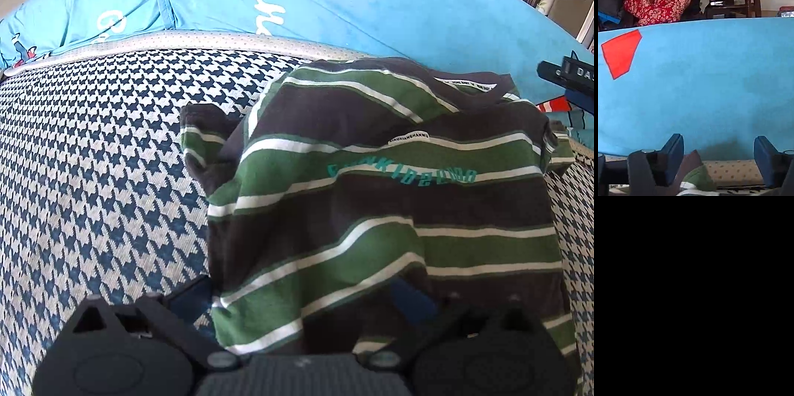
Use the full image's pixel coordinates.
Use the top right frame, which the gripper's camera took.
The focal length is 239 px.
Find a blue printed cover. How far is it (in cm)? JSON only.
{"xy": [732, 86], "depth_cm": 26.4}
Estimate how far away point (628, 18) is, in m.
1.23
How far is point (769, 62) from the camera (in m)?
0.26
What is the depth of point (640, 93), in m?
0.28
